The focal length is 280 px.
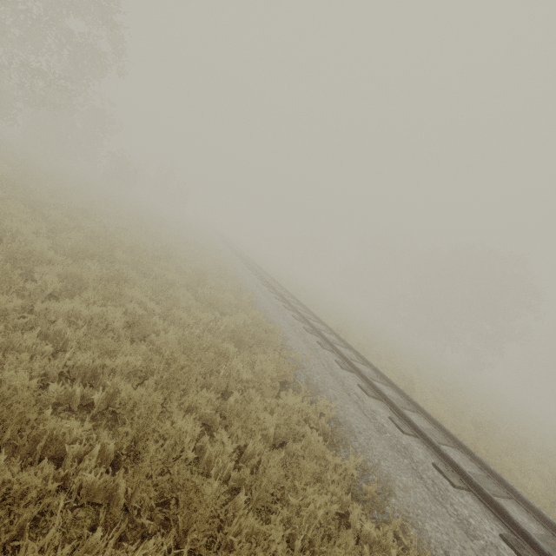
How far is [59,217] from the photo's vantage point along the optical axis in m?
8.34

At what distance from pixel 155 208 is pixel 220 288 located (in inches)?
796

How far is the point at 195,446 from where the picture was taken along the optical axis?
3.76 metres

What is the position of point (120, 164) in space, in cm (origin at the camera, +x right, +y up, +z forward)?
(-1564, 1125, 2758)

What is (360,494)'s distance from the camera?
4.20 meters

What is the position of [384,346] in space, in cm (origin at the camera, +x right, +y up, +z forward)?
(716, -459, 1870)

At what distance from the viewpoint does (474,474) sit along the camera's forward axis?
5.68 meters

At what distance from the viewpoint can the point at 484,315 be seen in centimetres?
3097

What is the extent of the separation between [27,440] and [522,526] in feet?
22.2

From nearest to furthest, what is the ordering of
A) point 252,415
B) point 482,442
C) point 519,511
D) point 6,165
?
point 252,415, point 519,511, point 482,442, point 6,165

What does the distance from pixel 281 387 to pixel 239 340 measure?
63.0 inches

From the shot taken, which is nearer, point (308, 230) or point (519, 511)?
point (519, 511)

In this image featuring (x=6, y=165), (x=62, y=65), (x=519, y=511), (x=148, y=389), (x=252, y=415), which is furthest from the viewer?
(x=62, y=65)

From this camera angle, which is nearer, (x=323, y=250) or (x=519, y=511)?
(x=519, y=511)

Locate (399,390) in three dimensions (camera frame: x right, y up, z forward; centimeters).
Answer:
(374, -347, 858)

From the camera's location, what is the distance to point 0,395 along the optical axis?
110 inches

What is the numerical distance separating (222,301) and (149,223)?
1125cm

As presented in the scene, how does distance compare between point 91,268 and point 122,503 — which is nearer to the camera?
point 122,503

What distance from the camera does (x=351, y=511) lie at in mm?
3957
